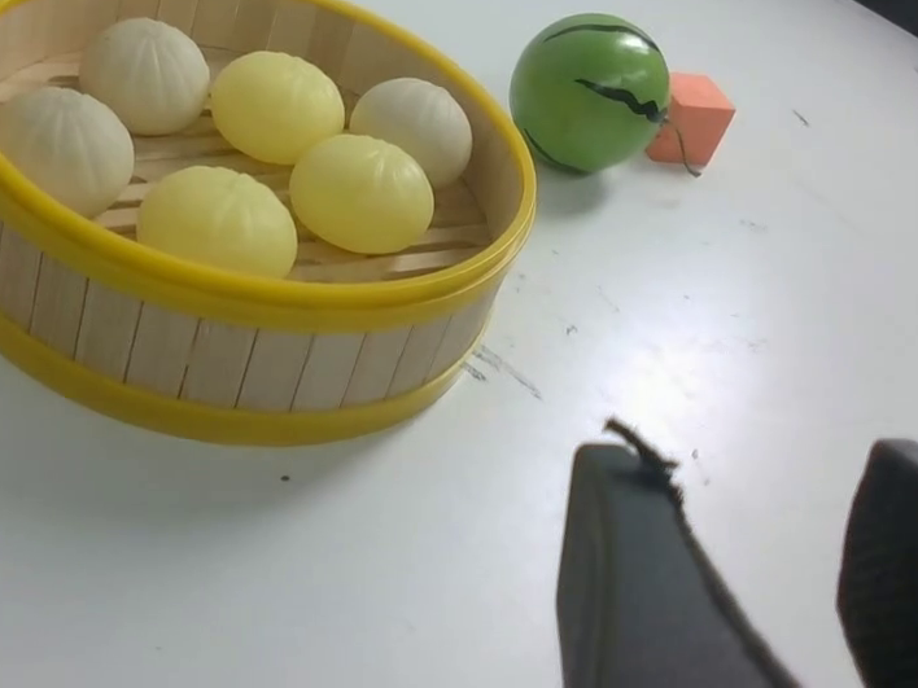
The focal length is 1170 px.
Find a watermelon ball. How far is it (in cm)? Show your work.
Location: (589, 77)
Edge pixels: (555, 22), (624, 160)
Apparent size = sqrt((624 - 555)^2 + (160 - 22)^2) = 154 px
Physical size: about 7.4 cm
Distance from the camera = focal length * physical size / apparent size = 1170 * 7.4 / 154 = 56.2 cm
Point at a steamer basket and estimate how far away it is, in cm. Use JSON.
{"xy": [215, 355], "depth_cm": 36.3}
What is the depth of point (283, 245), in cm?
39.3
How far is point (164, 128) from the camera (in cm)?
46.0
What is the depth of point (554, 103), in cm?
55.2
